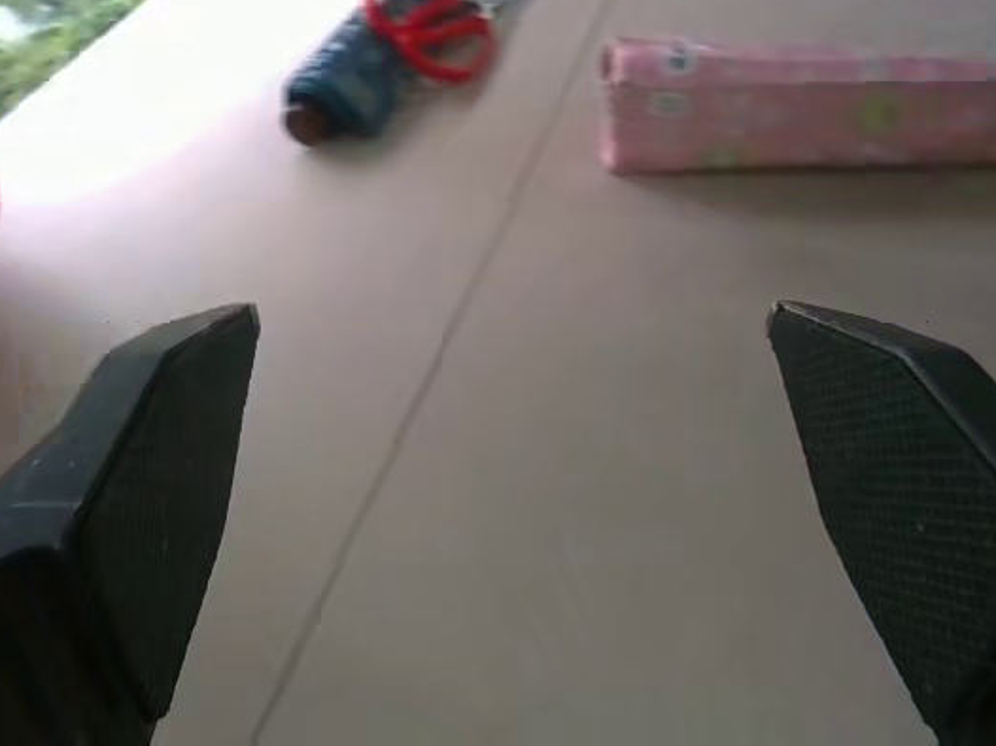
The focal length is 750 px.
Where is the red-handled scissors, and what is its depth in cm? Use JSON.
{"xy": [448, 17], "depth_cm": 48.7}
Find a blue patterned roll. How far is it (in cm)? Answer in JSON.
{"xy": [352, 84], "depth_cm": 43.2}
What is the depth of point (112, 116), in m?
0.525
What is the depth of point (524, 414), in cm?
30.4
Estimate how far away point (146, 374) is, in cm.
7.2
